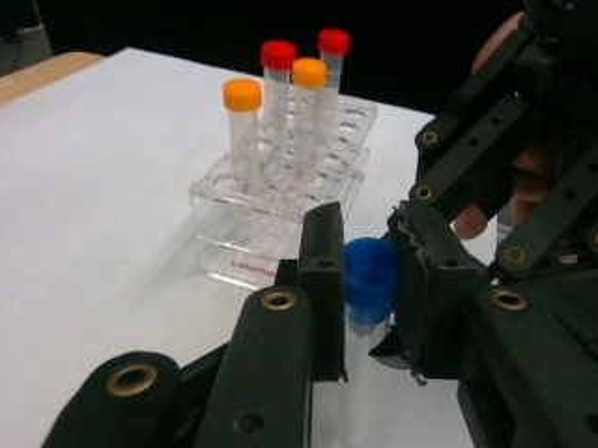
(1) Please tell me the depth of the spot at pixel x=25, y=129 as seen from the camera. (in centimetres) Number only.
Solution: 40.6
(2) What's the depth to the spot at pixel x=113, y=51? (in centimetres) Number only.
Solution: 126.7
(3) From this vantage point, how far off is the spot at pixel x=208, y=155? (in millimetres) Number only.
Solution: 389
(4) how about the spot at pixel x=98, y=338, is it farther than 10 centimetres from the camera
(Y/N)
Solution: Y.
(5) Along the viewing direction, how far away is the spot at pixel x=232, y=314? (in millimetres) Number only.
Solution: 258
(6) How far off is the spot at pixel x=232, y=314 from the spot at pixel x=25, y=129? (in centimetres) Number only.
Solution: 30.2
